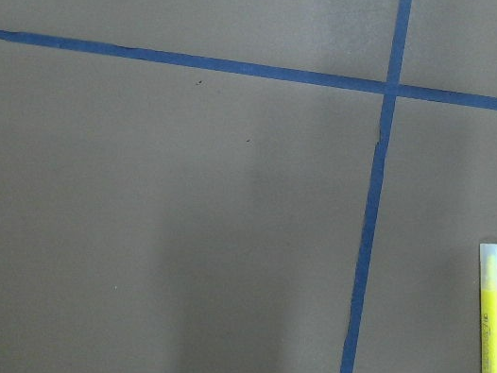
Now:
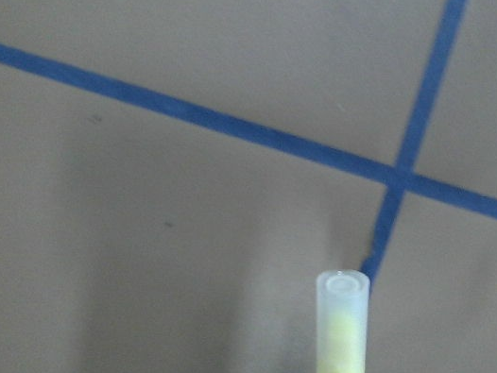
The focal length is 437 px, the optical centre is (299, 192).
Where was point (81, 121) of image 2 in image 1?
[191, 85]
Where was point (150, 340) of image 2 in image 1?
[245, 219]
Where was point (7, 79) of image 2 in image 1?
[145, 68]
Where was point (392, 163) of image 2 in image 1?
[385, 80]
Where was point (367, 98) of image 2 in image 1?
[362, 45]
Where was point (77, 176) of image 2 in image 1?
[191, 118]
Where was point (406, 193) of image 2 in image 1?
[396, 97]
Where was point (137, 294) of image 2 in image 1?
[234, 189]
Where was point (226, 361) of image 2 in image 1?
[297, 226]
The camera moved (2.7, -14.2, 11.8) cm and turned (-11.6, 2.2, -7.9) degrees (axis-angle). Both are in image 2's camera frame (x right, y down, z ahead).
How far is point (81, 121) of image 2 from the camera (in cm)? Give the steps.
Same point in image 1: (191, 85)
Lens distortion: small
Without the rotation = (191, 85) rotated by (11.6, -2.2, 7.9) degrees = (187, -33)
Parallax in y = -33 - 121 = -154 px
Pixels from centre = -33 - 192 = -225 px
Depth = (focal length · move down - pixels from centre · move ahead) / parallax = (437 · (-14.2) - (-225) · 11.8) / (-154) = (-6205.4 - (-2655)) / (-154) = -3550.4 / (-154) = 23.1 cm
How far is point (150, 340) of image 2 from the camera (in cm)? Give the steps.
Same point in image 1: (245, 219)
Lens distortion: small
Without the rotation = (245, 219) rotated by (11.6, -2.2, 7.9) degrees = (230, 121)
Parallax in y = 121 - 340 = -219 px
Pixels from centre = 121 - 192 = -71 px
Depth = (focal length · move down - pixels from centre · move ahead) / parallax = (437 · (-14.2) - (-71) · 11.8) / (-219) = (-6205.4 - (-837.8)) / (-219) = -5367.6 / (-219) = 24.5 cm
